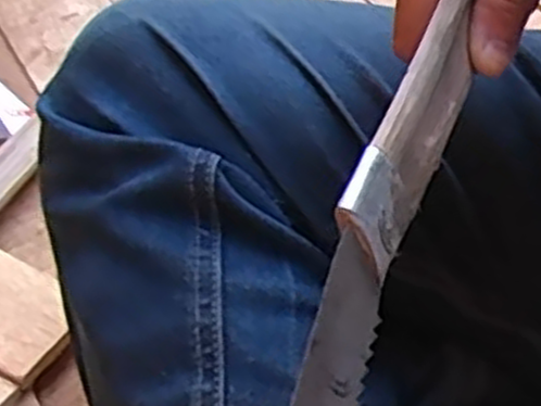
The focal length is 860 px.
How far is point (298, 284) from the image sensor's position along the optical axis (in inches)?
12.81

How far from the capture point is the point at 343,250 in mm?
226

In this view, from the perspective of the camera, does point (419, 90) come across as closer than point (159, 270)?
Yes

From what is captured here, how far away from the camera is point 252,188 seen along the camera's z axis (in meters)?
0.335

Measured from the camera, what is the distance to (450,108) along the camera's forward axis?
273 millimetres

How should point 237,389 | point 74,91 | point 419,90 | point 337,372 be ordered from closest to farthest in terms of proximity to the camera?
point 337,372
point 419,90
point 237,389
point 74,91

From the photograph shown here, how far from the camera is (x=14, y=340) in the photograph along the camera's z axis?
1.642 feet

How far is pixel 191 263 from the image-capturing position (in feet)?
1.057

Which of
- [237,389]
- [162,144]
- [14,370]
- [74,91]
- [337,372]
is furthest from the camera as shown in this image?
[14,370]

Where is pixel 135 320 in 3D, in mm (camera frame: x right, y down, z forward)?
(-50, 43, 328)

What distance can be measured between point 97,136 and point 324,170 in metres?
0.094

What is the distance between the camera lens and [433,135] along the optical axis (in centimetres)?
26.3

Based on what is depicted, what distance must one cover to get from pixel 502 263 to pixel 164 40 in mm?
167

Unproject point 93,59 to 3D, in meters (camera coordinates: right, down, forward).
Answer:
(-0.075, -0.062, 0.374)

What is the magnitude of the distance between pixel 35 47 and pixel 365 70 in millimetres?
433

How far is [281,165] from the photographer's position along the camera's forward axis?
33.4cm

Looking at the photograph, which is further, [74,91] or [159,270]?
[74,91]

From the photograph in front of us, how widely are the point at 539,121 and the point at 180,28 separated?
6.10 inches

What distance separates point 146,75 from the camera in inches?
14.19

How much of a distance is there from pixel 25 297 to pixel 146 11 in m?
0.216

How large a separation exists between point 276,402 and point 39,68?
0.474m

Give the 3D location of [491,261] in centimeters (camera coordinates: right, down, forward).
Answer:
(8.4, 2.2, 32.3)

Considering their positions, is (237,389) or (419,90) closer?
(419,90)
